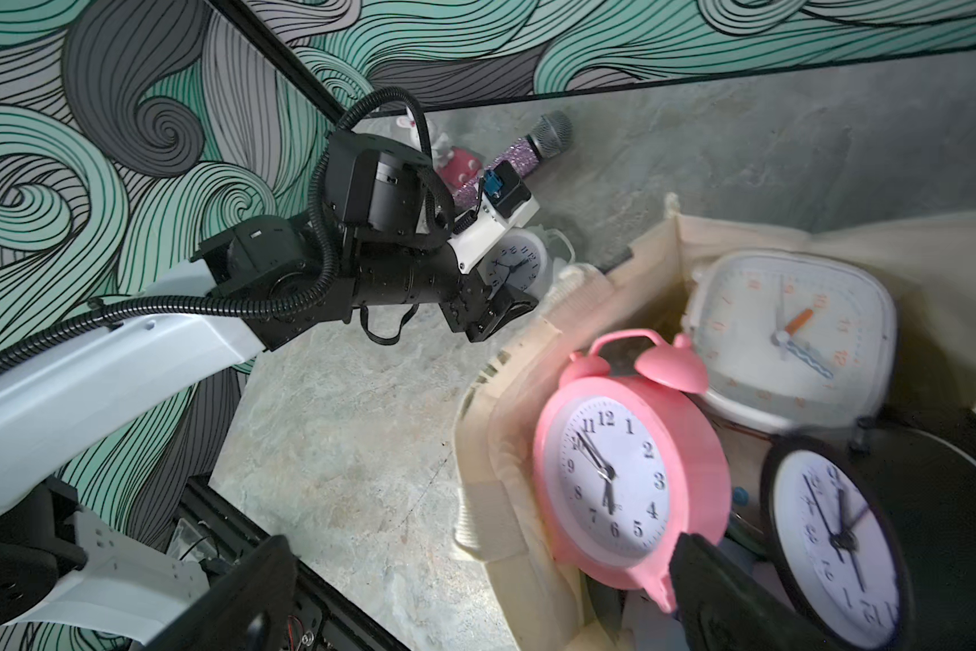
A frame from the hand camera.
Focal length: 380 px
If you were moving the square white clock seen at 790,338 instead, would you move it left or right, as the camera sees it, to put it dead centre?
left
Suppose a check flags an error unless the square white clock seen at 790,338 sits left of the gripper from the camera's view. Would the check pass?
no
Would at least one of these be false in the camera view: 'the pink clock seen at 623,474 is right of the gripper', 'the gripper is left of the pink clock seen at 623,474'?
no
